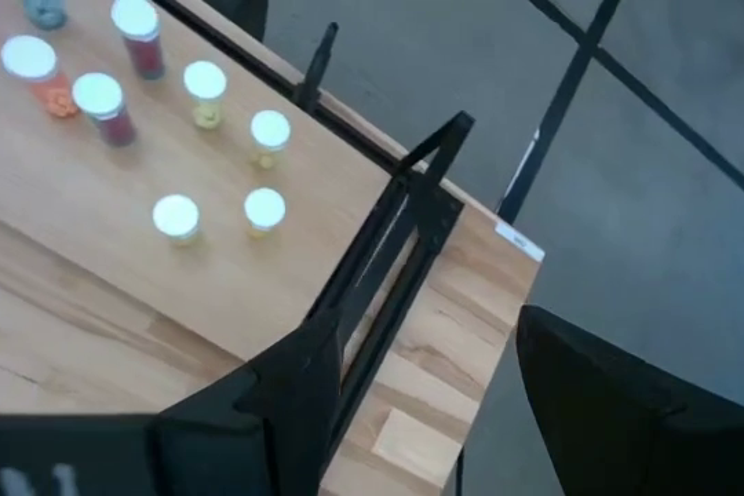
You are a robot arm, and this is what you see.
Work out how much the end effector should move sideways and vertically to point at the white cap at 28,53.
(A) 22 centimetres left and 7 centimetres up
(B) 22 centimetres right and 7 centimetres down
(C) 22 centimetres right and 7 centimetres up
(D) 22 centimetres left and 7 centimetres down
A
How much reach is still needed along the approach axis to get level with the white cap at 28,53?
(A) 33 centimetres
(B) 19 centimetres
B
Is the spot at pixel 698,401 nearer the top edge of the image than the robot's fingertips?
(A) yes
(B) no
B
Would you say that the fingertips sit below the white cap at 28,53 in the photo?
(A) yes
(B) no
A
